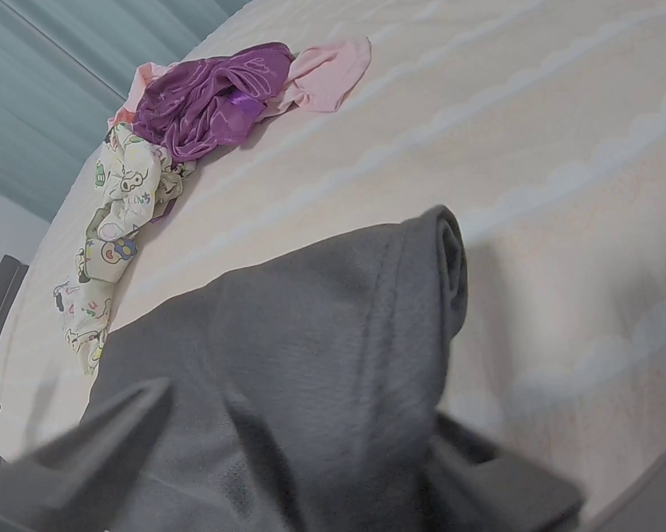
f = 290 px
Depth to the point at [479, 178], please. In centimetres, please. Answer in JSON. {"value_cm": 15.0}
Work out how far the point at [232, 183] is from the point at [311, 68]. In centimetres, please. Answer in JSON. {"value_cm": 14.1}
Please report the distance between the lens and the point at [316, 82]. In centimetres, please. Answer in JSON. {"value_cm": 24.8}
What is the distance between the camera and the point at [3, 199], in centimetres? Answer in JSON. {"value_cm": 143.9}
